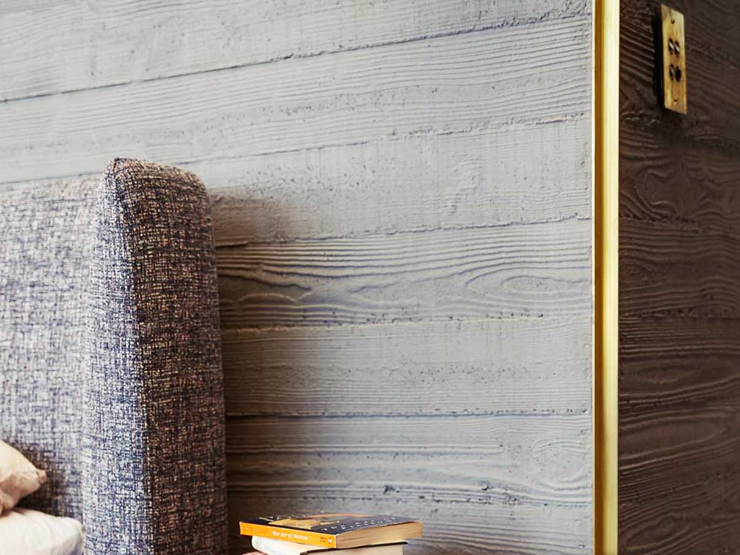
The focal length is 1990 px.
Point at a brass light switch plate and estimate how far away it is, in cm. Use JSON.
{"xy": [674, 61], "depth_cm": 219.8}
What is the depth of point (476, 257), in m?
2.193
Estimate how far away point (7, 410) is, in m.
2.376
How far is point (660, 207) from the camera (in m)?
2.209
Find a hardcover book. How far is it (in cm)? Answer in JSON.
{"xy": [332, 530], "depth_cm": 196.1}
